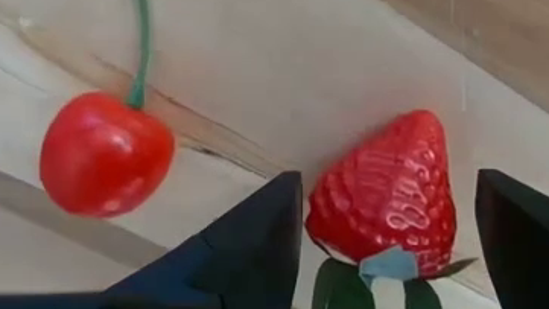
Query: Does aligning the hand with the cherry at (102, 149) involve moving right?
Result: no
